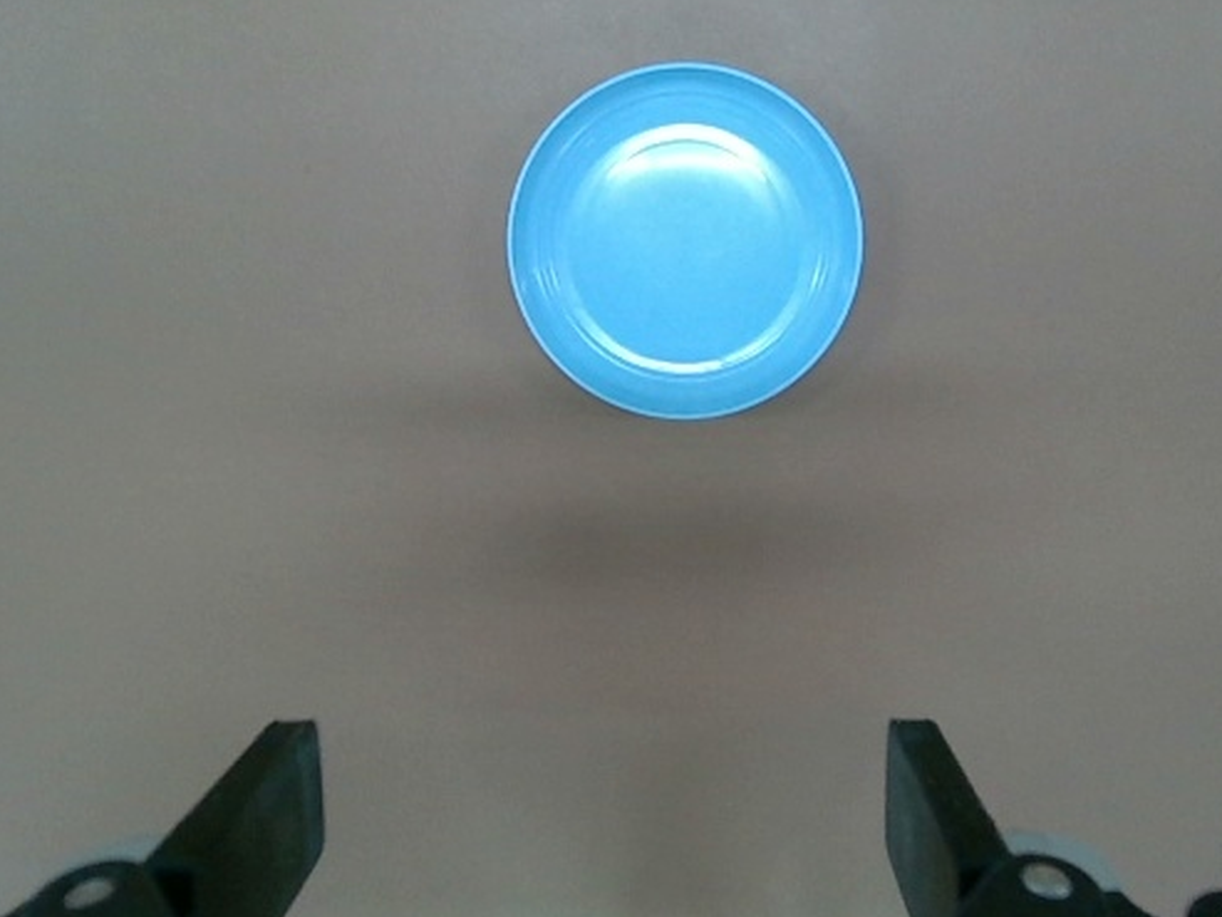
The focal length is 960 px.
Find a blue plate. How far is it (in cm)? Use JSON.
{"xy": [685, 241], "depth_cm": 54.7}
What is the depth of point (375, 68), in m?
0.540
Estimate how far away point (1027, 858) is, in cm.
10.9
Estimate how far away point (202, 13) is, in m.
0.535
